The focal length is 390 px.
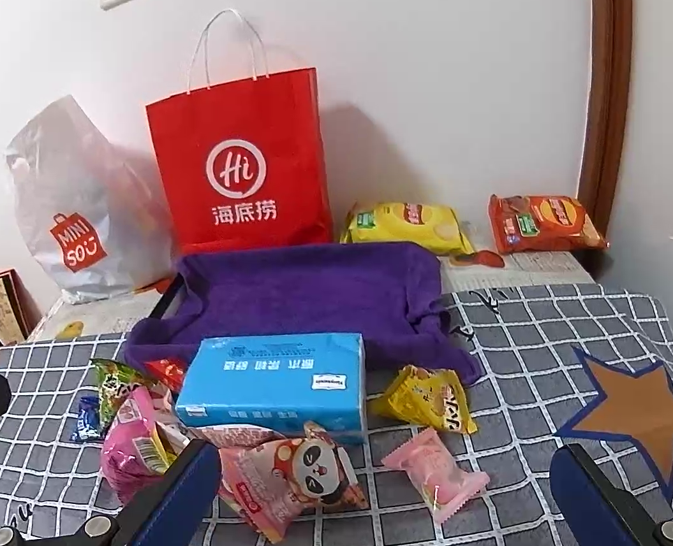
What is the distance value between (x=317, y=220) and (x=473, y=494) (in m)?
0.406

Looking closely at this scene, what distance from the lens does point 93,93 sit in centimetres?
56.3

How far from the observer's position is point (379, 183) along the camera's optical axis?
655 millimetres

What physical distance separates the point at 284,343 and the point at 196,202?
306 mm

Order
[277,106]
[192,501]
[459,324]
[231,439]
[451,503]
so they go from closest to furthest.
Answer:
[192,501], [451,503], [231,439], [459,324], [277,106]

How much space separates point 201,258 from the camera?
1.840 ft

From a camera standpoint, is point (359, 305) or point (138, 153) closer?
point (359, 305)

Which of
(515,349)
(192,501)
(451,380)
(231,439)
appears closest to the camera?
(192,501)

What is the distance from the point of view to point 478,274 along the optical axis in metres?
0.519

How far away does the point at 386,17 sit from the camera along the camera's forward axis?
519 millimetres

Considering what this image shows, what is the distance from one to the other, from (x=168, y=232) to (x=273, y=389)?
40.0 centimetres

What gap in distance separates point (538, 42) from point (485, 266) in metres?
0.407

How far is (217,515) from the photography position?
0.844ft

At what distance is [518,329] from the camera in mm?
406

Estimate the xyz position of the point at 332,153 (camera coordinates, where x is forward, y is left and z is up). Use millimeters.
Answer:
(632, 11, 198)

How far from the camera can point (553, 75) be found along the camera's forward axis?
1.772 ft

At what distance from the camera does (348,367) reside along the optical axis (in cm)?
30.9

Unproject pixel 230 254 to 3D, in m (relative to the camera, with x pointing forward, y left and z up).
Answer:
(0.559, 0.154, 0.030)

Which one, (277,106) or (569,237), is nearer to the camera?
(277,106)

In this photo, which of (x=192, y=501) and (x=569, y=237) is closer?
(x=192, y=501)

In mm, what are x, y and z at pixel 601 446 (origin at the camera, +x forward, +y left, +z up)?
(258, -228, -144)

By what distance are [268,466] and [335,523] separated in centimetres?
6.6

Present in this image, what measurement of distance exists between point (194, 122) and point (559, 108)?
0.583 meters
